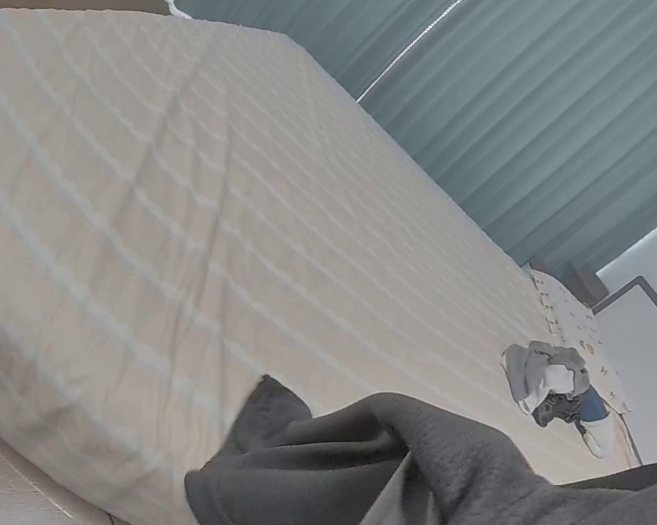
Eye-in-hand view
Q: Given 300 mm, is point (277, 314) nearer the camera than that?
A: no
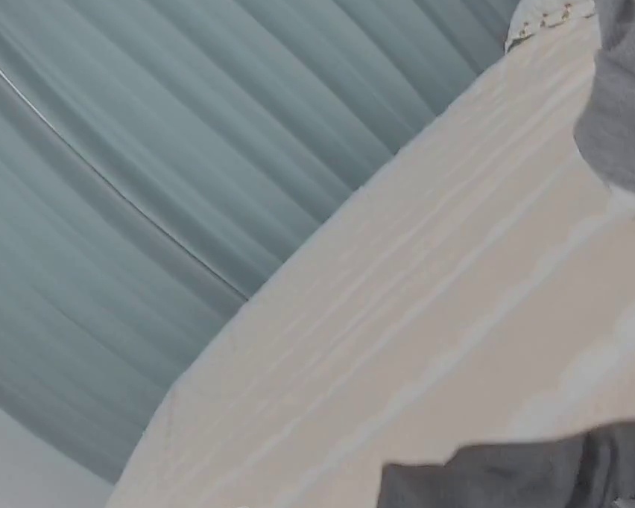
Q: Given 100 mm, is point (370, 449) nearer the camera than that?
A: no
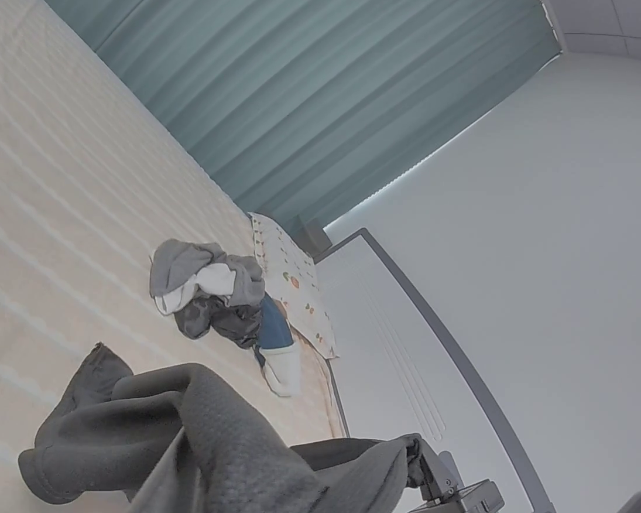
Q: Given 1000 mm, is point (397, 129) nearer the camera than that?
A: no
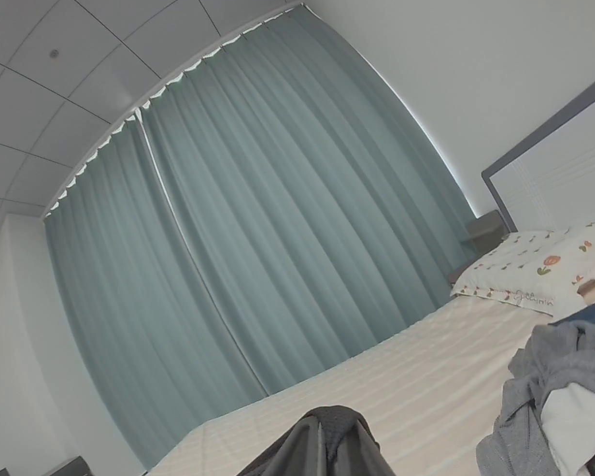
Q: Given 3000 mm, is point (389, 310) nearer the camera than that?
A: yes
